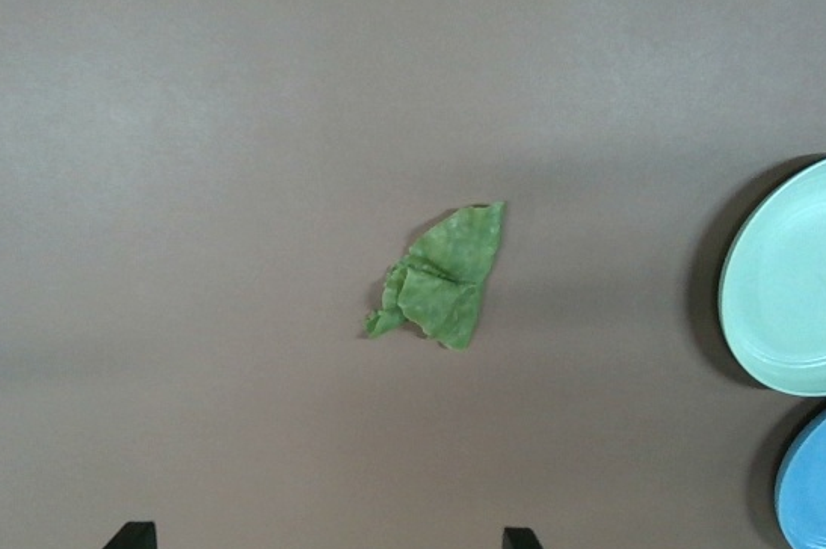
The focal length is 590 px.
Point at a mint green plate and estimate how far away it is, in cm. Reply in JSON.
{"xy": [782, 276], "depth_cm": 46.6}
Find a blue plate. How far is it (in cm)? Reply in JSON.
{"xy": [810, 486], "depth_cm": 53.1}
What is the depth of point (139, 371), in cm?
47.4
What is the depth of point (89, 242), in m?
0.440
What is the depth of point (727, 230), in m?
0.464
